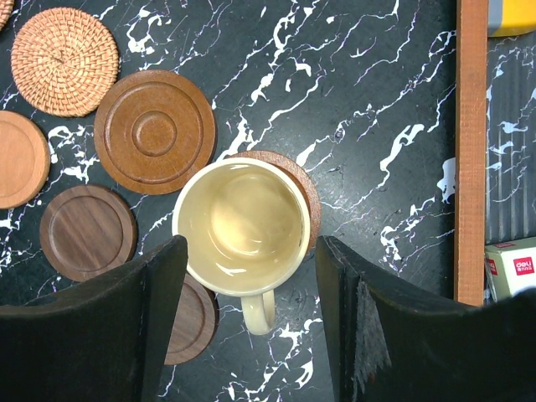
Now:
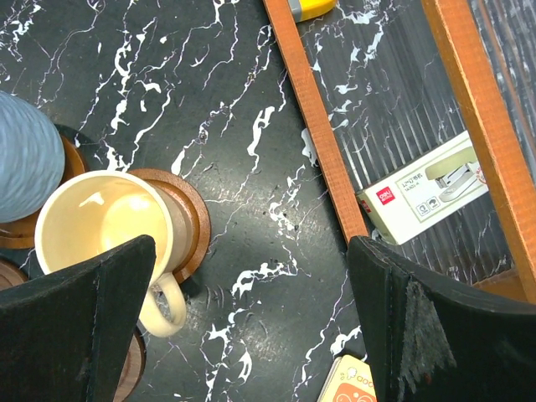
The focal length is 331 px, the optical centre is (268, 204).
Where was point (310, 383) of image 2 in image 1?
out of view
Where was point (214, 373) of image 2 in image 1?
[274, 368]
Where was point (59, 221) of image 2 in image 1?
[197, 194]
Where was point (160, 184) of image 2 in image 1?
[285, 173]
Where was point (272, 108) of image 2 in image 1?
[421, 126]
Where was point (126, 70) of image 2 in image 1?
[283, 43]
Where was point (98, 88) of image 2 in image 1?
[250, 54]
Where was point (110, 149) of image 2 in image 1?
[243, 120]
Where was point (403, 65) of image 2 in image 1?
out of view
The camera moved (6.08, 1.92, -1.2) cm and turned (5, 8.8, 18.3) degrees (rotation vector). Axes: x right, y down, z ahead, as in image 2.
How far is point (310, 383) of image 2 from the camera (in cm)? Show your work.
Match in image 1: out of view, so can't triangulate
Depth by eye ≈ 30.4 cm
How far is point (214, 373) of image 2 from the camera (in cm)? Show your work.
Match in image 1: (274, 368)
Lens distortion: small
Corrected for the turn = (274, 368) rotated by (-5, -8.8, -18.3) degrees = (281, 402)
Shift in x = 281 - 214 = 67 px
Pixels from centre = 281 - 268 = 13 px
Depth = (focal length × move right - pixels from centre × move ahead) / shift = (331 × 6.08 - 13 × (-1.2)) / 67 = (2012.48 - (-15.6)) / 67 = 2028.08 / 67 = 30.3 cm
